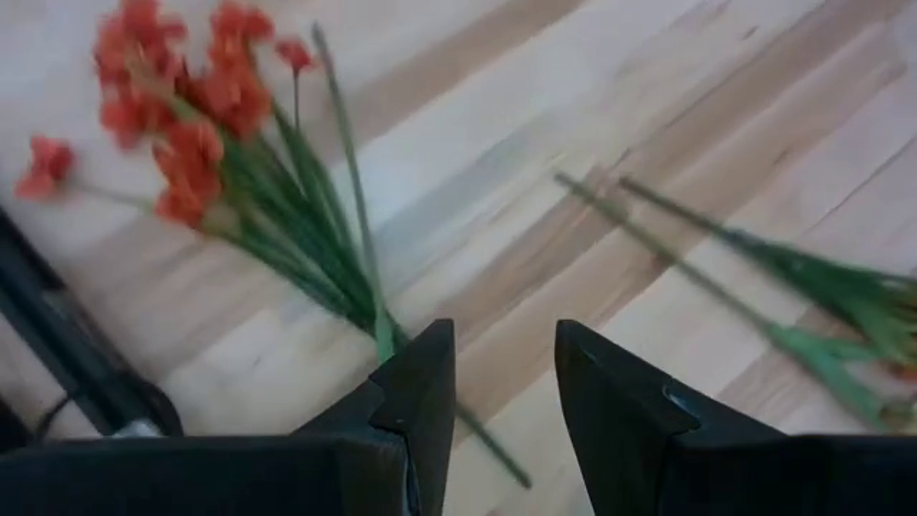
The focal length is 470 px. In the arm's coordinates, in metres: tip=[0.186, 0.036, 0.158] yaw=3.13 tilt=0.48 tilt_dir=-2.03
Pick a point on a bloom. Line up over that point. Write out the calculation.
Bloom: pixel (52, 152)
Going straight down, the gripper lands at: (420, 317)
Error right in the image ≈ -0.191 m
Error up in the image ≈ 0.087 m
Image right, in the arm's axes = (cos(yaw), sin(yaw)) = (cos(3.13), sin(3.13)) = (-1.000, 0.012)
Image up, in the arm's axes = (-sin(yaw), cos(yaw)) = (-0.012, -1.000)
Move = error right * image right + error up * image up = -0.191 * (-1.000, 0.012) + 0.087 * (-0.012, -1.000) = (0.190, -0.089) m
Target = tip + move = (0.186, 0.036) + (0.190, -0.089) = (0.376, -0.053) m
Distance to move = sqrt(0.190^2 + (-0.089)^2) = 0.210 m
Already lined up (within 0.02 m)? 0.210 >= 0.02, so no
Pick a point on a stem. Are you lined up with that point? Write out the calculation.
Stem: pixel (383, 324)
Going straight down, the gripper lands at: (420, 317)
Error right in the image ≈ -0.021 m
Error up in the image ≈ -0.004 m
Image right, in the arm's axes = (cos(yaw), sin(yaw)) = (cos(3.13), sin(3.13)) = (-1.000, 0.012)
Image up, in the arm's axes = (-sin(yaw), cos(yaw)) = (-0.012, -1.000)
Move = error right * image right + error up * image up = -0.021 * (-1.000, 0.012) + (-0.004) * (-0.012, -1.000) = (0.021, 0.004) m
Target = tip + move = (0.186, 0.036) + (0.021, 0.004) = (0.207, 0.040) m
Distance to move = sqrt(0.021^2 + 0.004^2) = 0.021 m
Lined up (within 0.02 m)? 0.021 >= 0.02, so no
